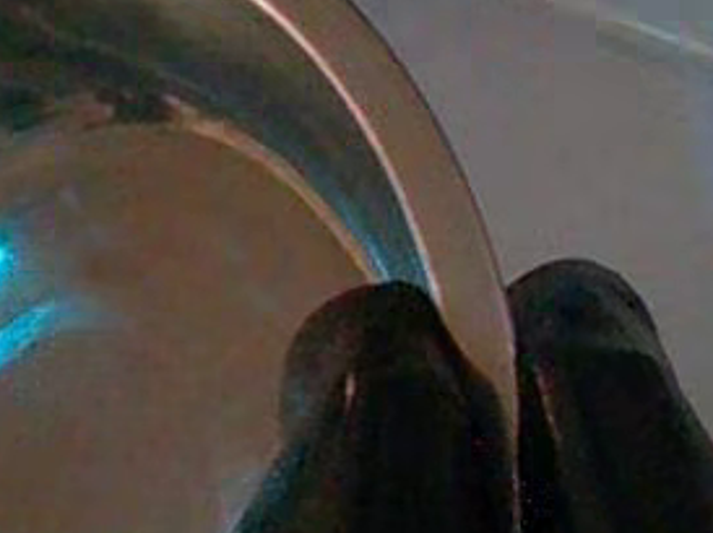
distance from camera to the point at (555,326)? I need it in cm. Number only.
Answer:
8.0
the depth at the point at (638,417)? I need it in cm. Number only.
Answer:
7.0
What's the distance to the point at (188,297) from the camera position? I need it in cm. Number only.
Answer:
13.7
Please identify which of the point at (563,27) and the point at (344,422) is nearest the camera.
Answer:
point at (344,422)
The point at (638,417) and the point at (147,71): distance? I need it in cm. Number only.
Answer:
8.6
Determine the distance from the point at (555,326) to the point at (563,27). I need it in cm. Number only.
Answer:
8.4
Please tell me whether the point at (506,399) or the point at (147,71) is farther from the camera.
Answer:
point at (147,71)
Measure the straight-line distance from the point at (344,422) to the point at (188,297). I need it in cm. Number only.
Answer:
7.0
